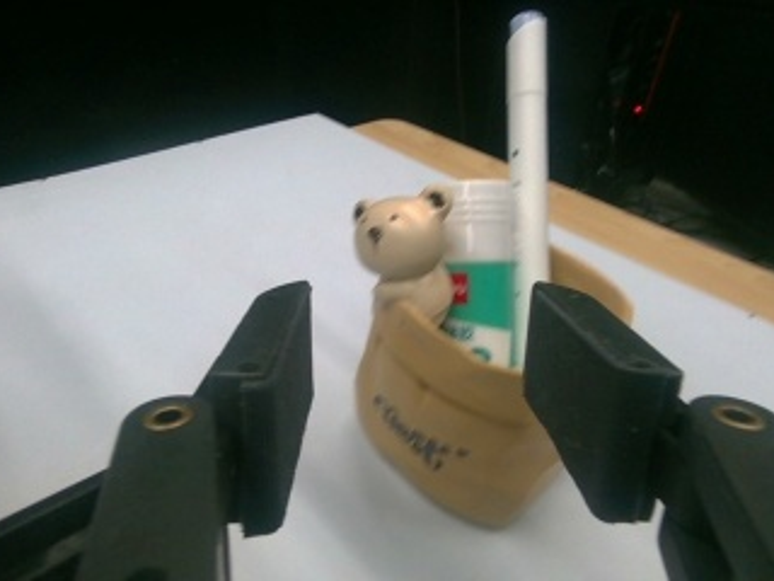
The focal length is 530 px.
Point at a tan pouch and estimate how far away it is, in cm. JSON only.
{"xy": [453, 427], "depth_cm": 15.7}
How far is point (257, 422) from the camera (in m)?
0.069
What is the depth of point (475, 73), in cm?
134.5
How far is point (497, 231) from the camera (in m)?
0.169
